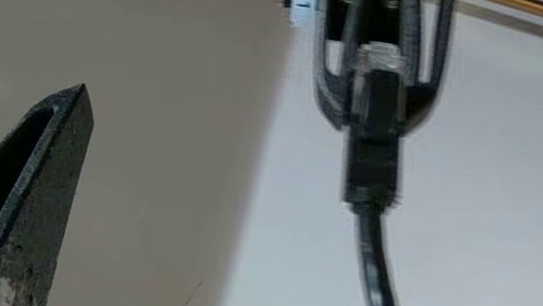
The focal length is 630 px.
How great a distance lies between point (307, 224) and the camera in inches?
20.40

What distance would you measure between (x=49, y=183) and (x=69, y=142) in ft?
0.04

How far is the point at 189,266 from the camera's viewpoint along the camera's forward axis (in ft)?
1.59

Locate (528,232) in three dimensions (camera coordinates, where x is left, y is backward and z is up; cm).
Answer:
(-22.7, -55.3, -7.0)

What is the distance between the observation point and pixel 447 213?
1.797ft

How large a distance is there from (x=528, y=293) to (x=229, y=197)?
10.30 inches

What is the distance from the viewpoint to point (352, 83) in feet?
0.52

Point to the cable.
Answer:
(380, 280)

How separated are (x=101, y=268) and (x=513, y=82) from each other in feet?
1.42

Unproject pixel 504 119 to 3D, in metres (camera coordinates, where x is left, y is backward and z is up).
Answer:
(-0.227, -0.608, 0.032)

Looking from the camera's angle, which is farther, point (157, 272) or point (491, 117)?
point (491, 117)

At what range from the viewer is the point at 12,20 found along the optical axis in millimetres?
550

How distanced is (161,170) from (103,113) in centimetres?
7.0

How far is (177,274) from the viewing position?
0.48 m

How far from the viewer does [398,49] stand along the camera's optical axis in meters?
0.16

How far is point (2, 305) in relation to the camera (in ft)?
0.27
